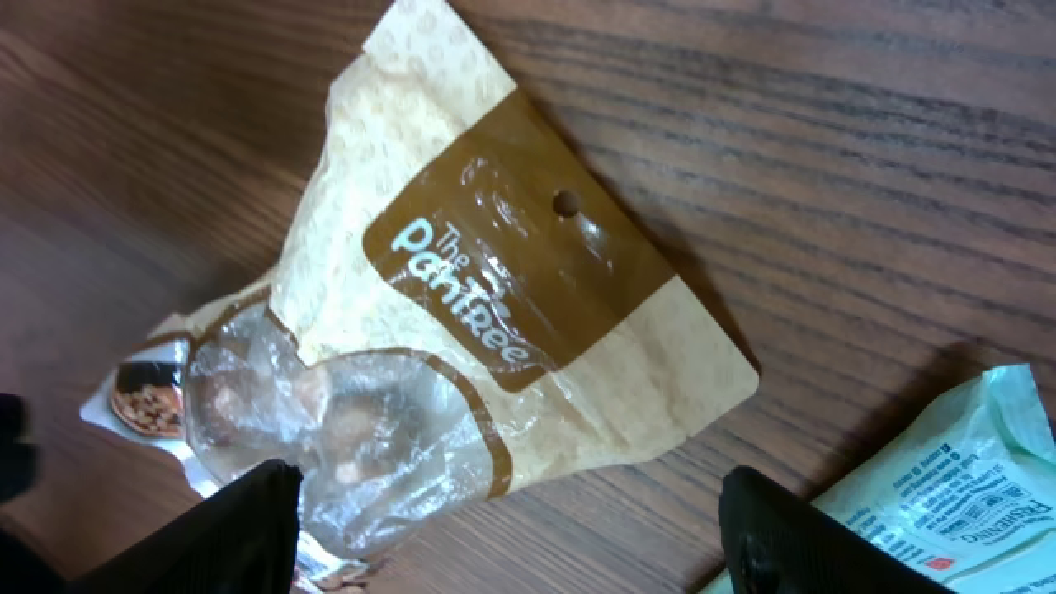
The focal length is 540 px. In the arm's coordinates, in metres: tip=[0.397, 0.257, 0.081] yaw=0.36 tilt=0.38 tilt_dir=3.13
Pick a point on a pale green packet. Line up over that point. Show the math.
Pale green packet: at (947, 500)
Going straight down, the gripper lands at: (606, 349)
Offset right in the picture: about 0.084 m
Offset up in the picture: about -0.020 m
Picture right, in the arm's axes = (cos(yaw), sin(yaw)) = (cos(0.36), sin(0.36)) = (0.936, 0.352)
Picture up, in the arm's axes = (-sin(yaw), cos(yaw)) = (-0.352, 0.936)
Move = offset right * picture right + offset up * picture up = 0.084 * (0.936, 0.352) + (-0.020) * (-0.352, 0.936) = (0.086, 0.011) m
Goal = tip + move = (0.397, 0.257) + (0.086, 0.011) = (0.483, 0.268) m
Length of the move = sqrt(0.086^2 + 0.011^2) = 0.087 m
Lined up before moving (within 0.02 m)? 0.087 >= 0.02, so no
